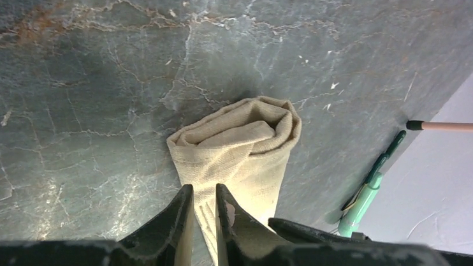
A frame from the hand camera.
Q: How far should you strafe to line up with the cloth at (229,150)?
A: 1.5 cm right to line up with the cloth at (229,150).
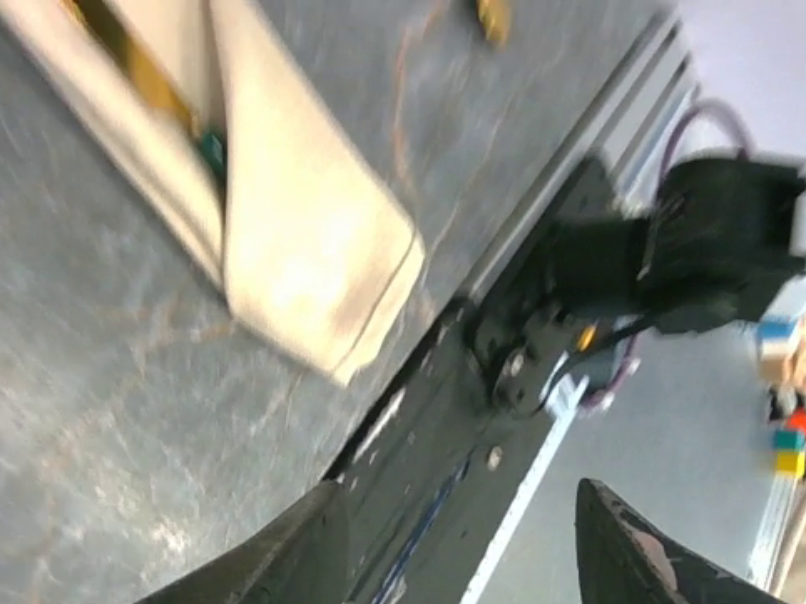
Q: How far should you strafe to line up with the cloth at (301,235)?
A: 6.3 cm left to line up with the cloth at (301,235).
